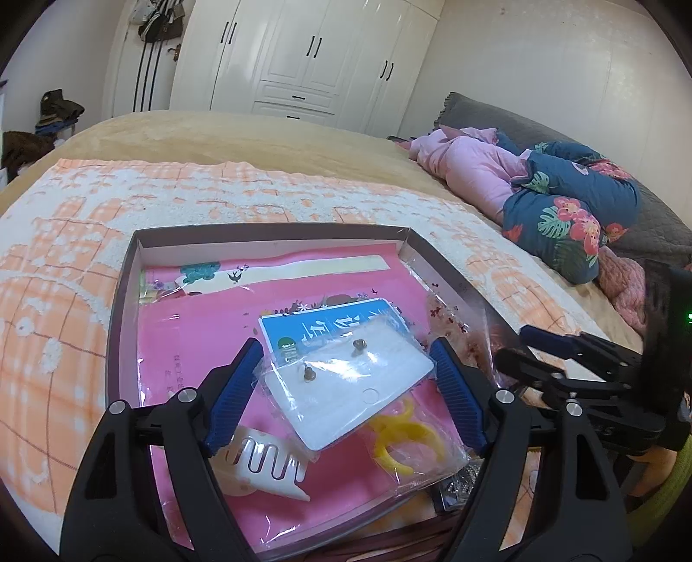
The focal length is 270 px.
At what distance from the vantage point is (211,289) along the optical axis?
196 mm

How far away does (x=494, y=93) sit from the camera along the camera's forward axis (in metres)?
1.533

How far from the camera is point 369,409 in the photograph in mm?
94

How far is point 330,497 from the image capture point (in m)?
0.106

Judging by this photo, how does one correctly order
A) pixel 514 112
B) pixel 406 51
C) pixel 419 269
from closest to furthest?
pixel 419 269 → pixel 514 112 → pixel 406 51

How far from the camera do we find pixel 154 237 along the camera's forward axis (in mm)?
177

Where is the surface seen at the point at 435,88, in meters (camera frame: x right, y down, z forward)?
(0.898, -1.876, 2.079)

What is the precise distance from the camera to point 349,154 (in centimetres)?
83.8

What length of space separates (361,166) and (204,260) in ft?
2.037

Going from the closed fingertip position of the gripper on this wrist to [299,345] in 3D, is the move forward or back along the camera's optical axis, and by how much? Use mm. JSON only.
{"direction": "forward", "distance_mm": 48}

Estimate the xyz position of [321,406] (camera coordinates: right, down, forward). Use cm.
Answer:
(-0.9, 5.0, 9.3)

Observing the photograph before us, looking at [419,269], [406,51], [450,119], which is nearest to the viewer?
[419,269]

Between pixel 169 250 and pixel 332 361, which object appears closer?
pixel 332 361

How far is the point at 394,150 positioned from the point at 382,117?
1.491 m

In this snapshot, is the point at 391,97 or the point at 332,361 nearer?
the point at 332,361

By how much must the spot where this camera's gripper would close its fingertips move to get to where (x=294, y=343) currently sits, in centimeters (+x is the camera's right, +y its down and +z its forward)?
(-3.6, 1.3, 5.0)

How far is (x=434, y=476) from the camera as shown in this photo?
0.097 metres

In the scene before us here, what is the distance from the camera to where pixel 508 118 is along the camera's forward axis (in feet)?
4.447

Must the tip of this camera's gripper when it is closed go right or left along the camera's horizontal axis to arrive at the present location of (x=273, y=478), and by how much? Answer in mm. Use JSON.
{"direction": "left", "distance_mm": 28}

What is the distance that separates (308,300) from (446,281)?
0.518 feet

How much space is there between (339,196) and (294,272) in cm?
21.7

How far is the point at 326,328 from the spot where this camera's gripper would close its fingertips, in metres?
0.073

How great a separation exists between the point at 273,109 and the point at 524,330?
8.444 ft

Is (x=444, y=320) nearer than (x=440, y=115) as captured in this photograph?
Yes

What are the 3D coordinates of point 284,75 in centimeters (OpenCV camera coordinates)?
(-55.4, -180.3, 186.4)

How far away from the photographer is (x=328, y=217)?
351 mm

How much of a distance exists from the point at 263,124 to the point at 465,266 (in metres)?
1.011
